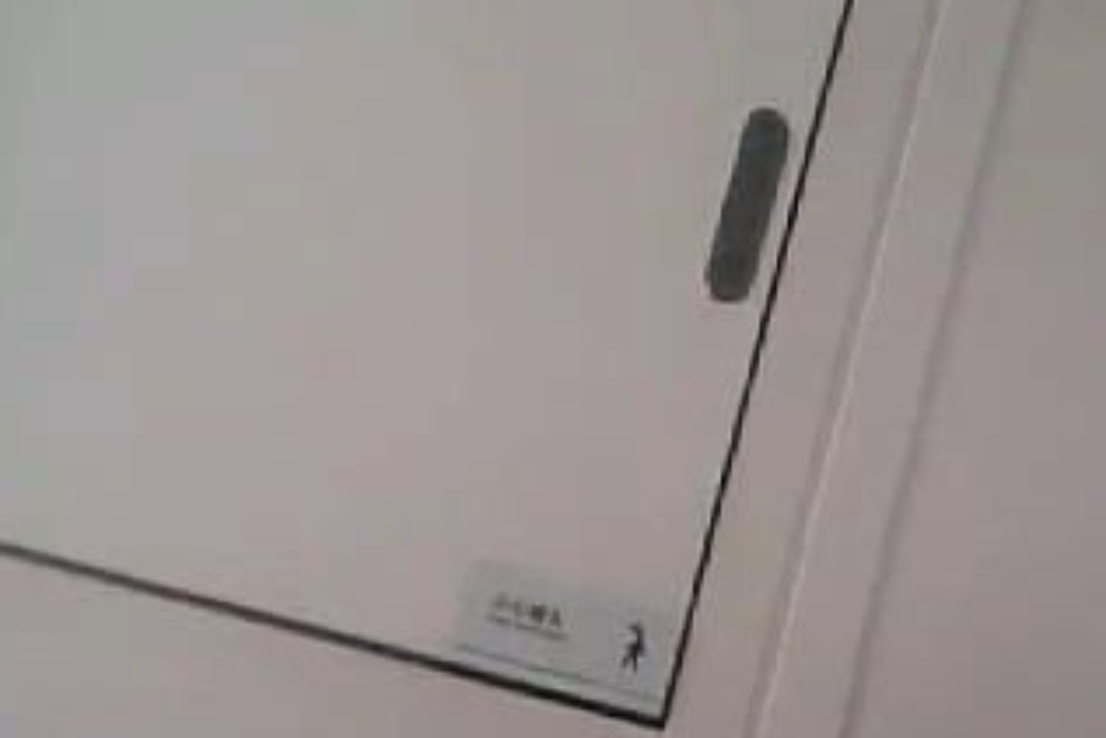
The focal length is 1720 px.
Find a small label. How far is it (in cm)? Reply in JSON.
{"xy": [561, 627], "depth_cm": 104.8}
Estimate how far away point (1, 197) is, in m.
1.031
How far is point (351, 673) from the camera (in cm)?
102.4
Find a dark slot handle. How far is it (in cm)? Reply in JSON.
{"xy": [743, 204], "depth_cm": 109.2}
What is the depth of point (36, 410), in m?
1.023
